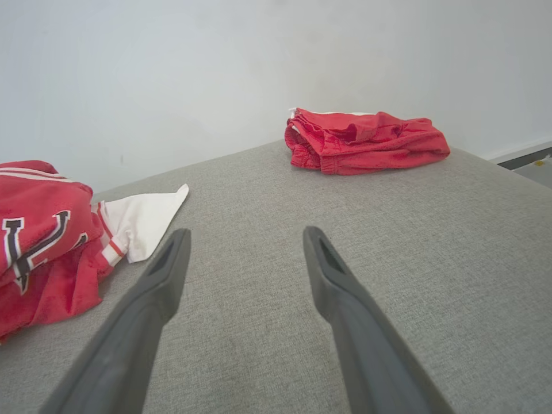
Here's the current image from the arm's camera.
the point at column 226, row 231 z-depth = 26.7 cm.
the point at column 362, row 314 distance from viewpoint = 7.2 cm.
the point at column 292, row 342 distance to camera = 17.0 cm.
the point at column 59, row 187 camera distance = 22.8 cm.
